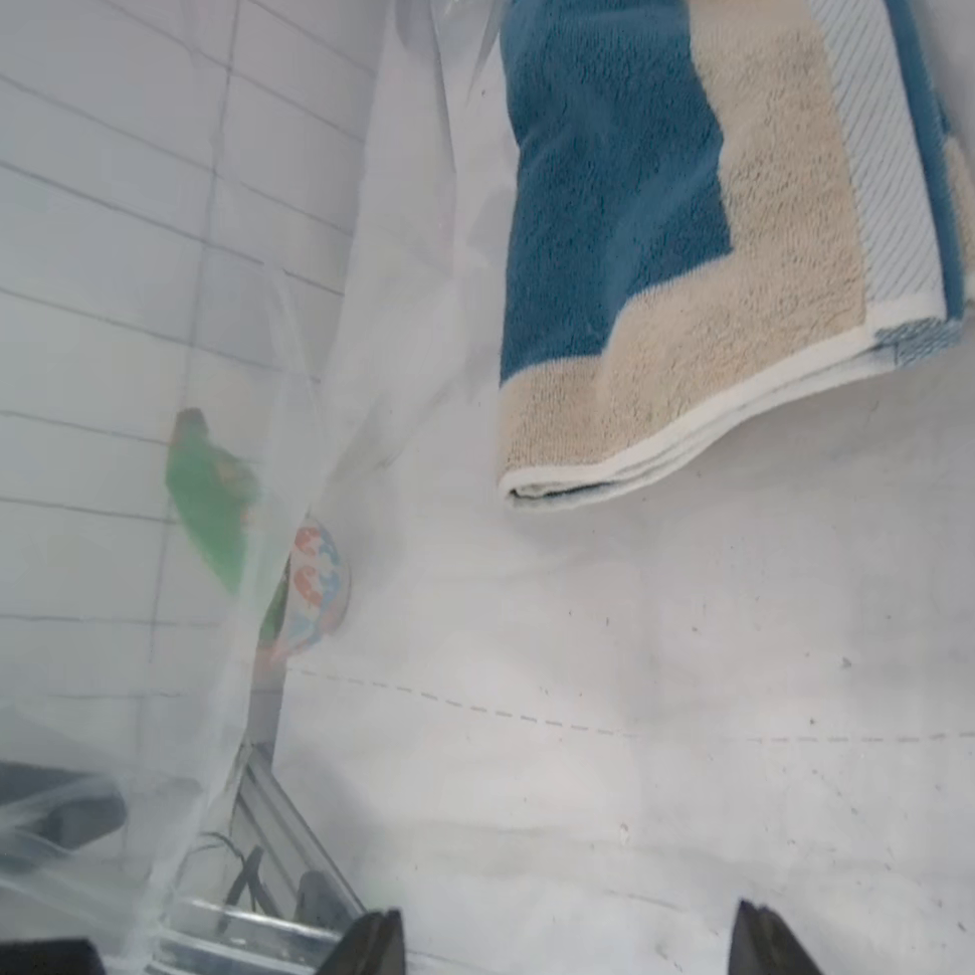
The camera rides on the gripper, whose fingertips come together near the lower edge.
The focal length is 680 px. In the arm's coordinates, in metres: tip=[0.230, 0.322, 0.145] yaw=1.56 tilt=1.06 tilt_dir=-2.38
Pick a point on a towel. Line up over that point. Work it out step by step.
Towel: at (725, 227)
Where the gripper would land: (968, 845)
Error right in the picture ≈ -0.039 m
Error up in the picture ≈ 0.172 m
Picture right, in the arm's axes = (cos(yaw), sin(yaw)) = (cos(1.56), sin(1.56)) = (0.011, 1.000)
Picture up, in the arm's axes = (-sin(yaw), cos(yaw)) = (-1.000, 0.011)
Move = error right · picture right + error up · picture up = -0.039 · (0.011, 1.000) + 0.172 · (-1.000, 0.011) = (-0.172, -0.037) m
Target = tip + move = (0.230, 0.322) + (-0.172, -0.037) = (0.058, 0.285) m
Length of the move = √((-0.172)² + (-0.037)²) = 0.176 m
Already lined up (within 0.02 m)? 0.176 ≥ 0.02, so no
